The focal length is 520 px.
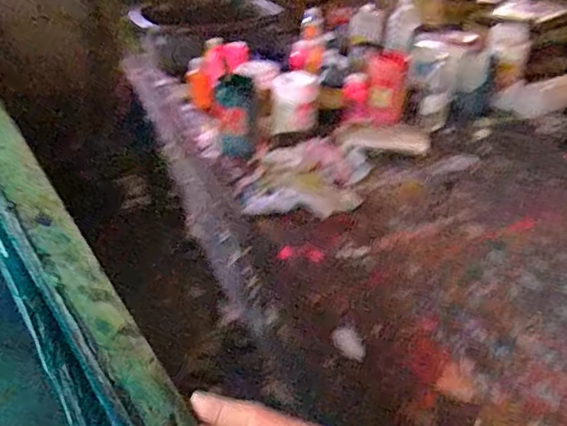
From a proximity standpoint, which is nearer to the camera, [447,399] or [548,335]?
[447,399]

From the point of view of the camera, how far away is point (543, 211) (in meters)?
1.022

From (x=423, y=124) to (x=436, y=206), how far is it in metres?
0.350

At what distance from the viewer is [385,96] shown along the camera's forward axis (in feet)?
4.390

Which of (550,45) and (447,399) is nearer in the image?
(447,399)

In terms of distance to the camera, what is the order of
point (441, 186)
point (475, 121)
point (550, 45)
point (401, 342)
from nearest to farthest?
point (401, 342) < point (441, 186) < point (475, 121) < point (550, 45)

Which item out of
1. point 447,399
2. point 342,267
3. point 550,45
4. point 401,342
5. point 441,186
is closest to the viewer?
point 447,399

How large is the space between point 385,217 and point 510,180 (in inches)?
13.20

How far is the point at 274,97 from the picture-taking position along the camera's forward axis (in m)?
1.176

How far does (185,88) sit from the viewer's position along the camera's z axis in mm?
1503

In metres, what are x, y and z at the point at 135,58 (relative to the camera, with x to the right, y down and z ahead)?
(-0.500, -0.525, 1.758)

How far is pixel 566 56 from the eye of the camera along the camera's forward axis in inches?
75.21

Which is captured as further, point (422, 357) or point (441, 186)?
point (441, 186)

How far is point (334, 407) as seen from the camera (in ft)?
2.096

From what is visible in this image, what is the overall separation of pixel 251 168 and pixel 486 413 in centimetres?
69.8

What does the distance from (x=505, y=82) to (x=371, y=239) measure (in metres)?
0.806

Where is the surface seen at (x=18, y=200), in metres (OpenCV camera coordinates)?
(-0.218, -0.011, 0.427)

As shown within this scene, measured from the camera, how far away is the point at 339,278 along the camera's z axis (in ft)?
2.785

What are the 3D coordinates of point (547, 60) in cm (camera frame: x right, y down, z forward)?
(97.3, -56.2, 191.5)

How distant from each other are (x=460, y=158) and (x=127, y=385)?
101.3 centimetres

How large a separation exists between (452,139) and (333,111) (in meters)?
0.305

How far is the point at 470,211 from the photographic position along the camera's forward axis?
102.1cm

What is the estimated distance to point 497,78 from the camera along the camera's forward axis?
1445 millimetres
